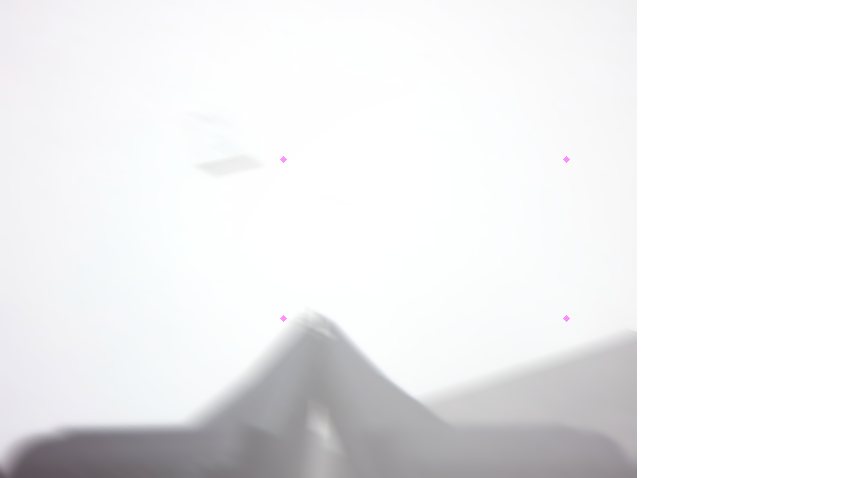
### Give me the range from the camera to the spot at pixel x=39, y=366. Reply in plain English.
By my estimate, the spot at pixel x=39, y=366 is 0.724 m from the camera.

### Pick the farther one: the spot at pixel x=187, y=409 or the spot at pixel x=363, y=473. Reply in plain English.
For the spot at pixel x=187, y=409 versus the spot at pixel x=363, y=473, the deeper object is the spot at pixel x=187, y=409.

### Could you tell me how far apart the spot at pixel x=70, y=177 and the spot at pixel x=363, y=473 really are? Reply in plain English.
Going straight from the spot at pixel x=70, y=177 to the spot at pixel x=363, y=473 covers 0.759 m.

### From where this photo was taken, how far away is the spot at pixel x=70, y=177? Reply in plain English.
The spot at pixel x=70, y=177 has a depth from the camera of 0.722 m.

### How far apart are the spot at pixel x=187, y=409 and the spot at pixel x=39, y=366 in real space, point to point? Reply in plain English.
distance from the spot at pixel x=187, y=409 to the spot at pixel x=39, y=366 is roughly 0.227 m

